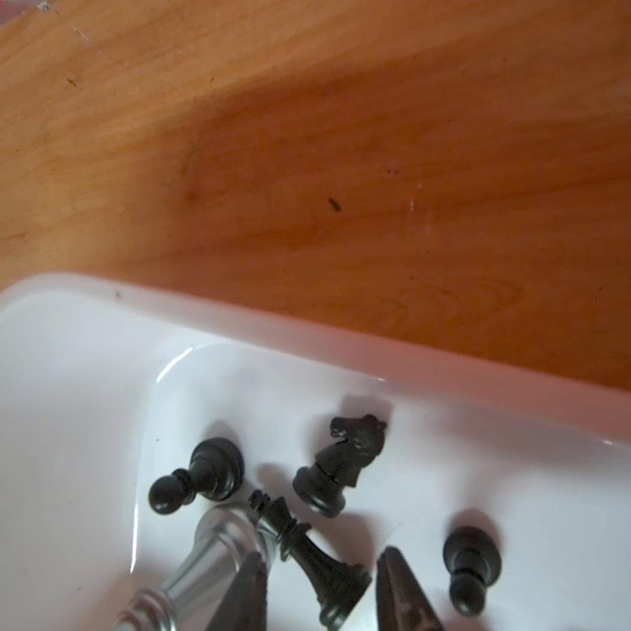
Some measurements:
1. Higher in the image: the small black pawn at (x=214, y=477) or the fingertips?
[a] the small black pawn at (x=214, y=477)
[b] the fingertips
[a]
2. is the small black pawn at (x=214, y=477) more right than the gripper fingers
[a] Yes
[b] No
[b]
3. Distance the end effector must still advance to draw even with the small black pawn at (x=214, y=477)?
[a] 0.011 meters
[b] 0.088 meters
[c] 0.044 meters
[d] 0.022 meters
[c]
